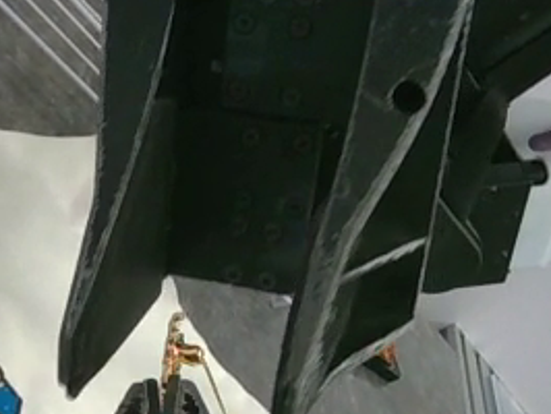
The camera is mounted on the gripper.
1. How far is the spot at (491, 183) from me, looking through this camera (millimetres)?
The camera is 324 millimetres from the spot at (491, 183).
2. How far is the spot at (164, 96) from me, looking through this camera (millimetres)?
The camera is 203 millimetres from the spot at (164, 96).
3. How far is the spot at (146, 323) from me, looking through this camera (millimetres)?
The camera is 399 millimetres from the spot at (146, 323).
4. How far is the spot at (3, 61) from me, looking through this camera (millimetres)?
The camera is 441 millimetres from the spot at (3, 61).
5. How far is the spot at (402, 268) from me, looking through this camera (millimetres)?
The camera is 217 millimetres from the spot at (402, 268).
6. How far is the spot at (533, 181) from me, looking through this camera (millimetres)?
The camera is 329 millimetres from the spot at (533, 181).
